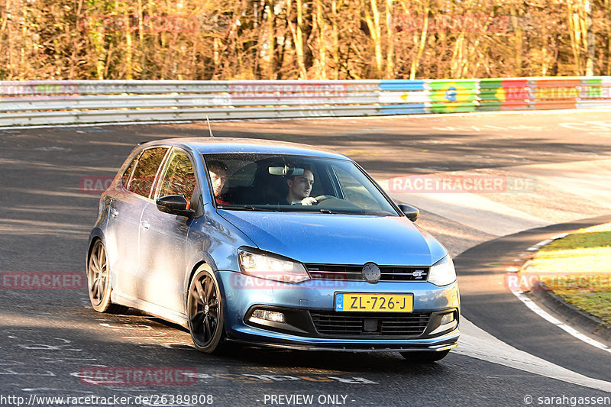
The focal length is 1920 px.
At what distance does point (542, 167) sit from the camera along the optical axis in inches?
1709

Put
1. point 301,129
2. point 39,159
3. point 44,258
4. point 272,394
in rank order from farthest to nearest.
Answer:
point 301,129
point 39,159
point 44,258
point 272,394

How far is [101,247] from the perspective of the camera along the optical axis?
55.8 ft

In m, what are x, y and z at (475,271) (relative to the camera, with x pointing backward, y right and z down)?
(-25.05, 2.22, 0.89)

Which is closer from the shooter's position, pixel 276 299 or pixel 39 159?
pixel 276 299

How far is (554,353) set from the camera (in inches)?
707

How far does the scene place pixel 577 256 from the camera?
26797 mm

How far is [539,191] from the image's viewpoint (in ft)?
125

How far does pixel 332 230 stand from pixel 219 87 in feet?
130

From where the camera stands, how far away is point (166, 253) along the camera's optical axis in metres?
14.6

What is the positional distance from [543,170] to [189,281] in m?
29.4

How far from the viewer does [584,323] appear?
2016 cm

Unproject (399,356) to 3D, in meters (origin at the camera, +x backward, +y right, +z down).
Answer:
(-15.07, 0.74, 1.20)

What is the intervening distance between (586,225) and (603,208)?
12.5 ft

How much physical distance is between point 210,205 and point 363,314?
2.01 m

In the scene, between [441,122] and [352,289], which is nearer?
[352,289]

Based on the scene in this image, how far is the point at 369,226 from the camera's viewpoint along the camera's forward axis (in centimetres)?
1404

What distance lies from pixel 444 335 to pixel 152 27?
50.4 metres

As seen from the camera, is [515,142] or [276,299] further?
[515,142]

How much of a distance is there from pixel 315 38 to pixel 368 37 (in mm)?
3129

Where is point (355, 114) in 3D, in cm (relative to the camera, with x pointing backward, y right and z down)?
(-5819, 152, -271)

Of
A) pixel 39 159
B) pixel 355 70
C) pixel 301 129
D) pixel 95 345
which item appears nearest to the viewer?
pixel 95 345

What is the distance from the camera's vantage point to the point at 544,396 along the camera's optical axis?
501 inches
